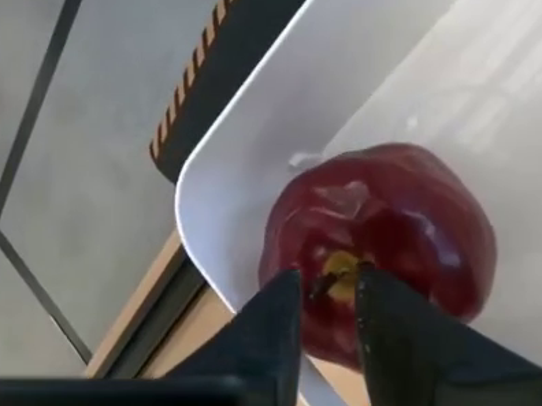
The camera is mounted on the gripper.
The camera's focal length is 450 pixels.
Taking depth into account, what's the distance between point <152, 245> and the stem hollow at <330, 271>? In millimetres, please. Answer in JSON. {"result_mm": 1463}
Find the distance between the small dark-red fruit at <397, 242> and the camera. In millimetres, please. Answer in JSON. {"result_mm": 116}
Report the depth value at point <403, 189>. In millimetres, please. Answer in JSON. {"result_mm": 119}
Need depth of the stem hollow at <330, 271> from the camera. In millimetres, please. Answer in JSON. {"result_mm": 121}
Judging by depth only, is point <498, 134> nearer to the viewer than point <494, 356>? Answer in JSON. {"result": false}
